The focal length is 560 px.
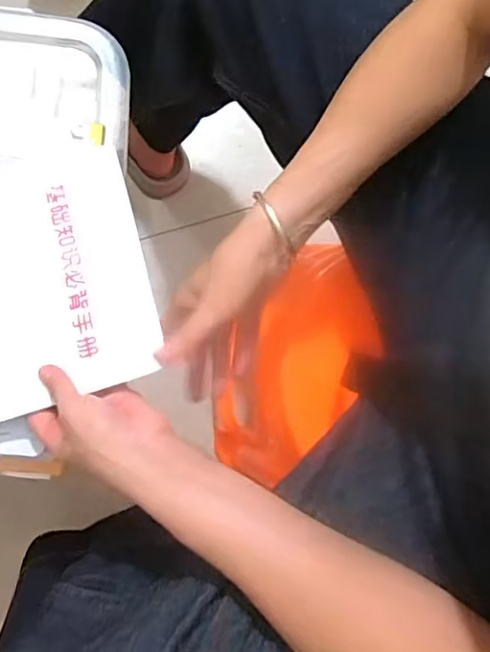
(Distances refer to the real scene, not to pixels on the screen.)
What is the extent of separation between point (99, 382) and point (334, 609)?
0.676ft

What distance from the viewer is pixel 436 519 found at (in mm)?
418

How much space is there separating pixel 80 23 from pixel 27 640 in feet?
1.750

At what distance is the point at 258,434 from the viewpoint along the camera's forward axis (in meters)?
0.678

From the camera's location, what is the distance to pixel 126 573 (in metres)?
0.459

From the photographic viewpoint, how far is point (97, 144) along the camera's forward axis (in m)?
0.486

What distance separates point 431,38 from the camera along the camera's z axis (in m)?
0.347

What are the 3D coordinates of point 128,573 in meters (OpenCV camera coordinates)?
(-0.091, 0.174, 0.459)

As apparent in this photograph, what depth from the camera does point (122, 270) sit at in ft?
1.517

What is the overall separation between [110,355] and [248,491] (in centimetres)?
13.9

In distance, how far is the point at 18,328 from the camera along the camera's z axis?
0.459m

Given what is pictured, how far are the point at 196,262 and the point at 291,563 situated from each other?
544 millimetres

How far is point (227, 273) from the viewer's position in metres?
0.420

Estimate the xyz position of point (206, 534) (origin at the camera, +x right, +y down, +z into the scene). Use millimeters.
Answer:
(-29, 122, 389)

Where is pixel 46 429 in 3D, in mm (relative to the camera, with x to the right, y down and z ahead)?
(-157, 75, 446)

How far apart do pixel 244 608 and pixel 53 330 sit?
233mm

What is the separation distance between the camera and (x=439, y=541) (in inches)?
16.24

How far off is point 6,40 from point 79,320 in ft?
1.006
